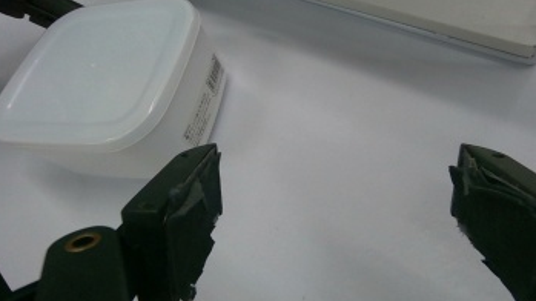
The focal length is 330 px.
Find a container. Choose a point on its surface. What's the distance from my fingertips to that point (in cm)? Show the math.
Where the fingertips would meet: at (334, 171), depth ≈ 11.2 cm
Container: at (108, 103), depth ≈ 18.3 cm
Ahead = object depth - fingertip depth = 18.3 - 11.2 = 7.1 cm
Right of the fingertips ≈ -11.9 cm
Down from the fingertips ≈ -3.2 cm
Total distance = sqrt(ahead^2 + right^2 + down^2) = sqrt(7.1^2 + (-11.9)^2 + (-3.2)^2) = 14.2 cm
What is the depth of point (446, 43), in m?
0.226
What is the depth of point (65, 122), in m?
0.184
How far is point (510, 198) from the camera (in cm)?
7.4
